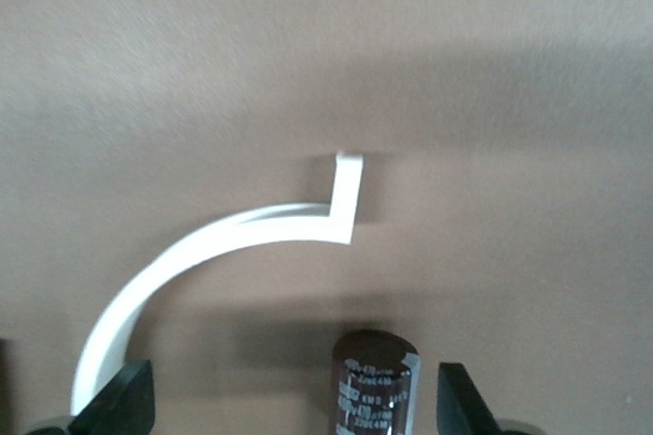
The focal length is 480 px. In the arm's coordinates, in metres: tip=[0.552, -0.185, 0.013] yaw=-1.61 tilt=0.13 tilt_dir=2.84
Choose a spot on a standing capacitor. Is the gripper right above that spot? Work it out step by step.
Standing capacitor: pixel (374, 419)
Where the gripper would land: (299, 359)
Offset right in the image ≈ 0.026 m
Offset up in the image ≈ -0.005 m
Image right, in the arm's axes = (cos(yaw), sin(yaw)) = (cos(-1.61), sin(-1.61)) = (-0.039, -0.999)
Image up, in the arm's axes = (-sin(yaw), cos(yaw)) = (0.999, -0.039)
Move = offset right * image right + offset up * image up = 0.026 * (-0.039, -0.999) + (-0.005) * (0.999, -0.039) = (-0.006, -0.026) m
Target = tip + move = (0.552, -0.185) + (-0.006, -0.026) = (0.546, -0.211) m
Distance to move = sqrt((-0.006)^2 + (-0.026)^2) = 0.027 m
Lined up (within 0.02 m)? 0.027 >= 0.02, so no
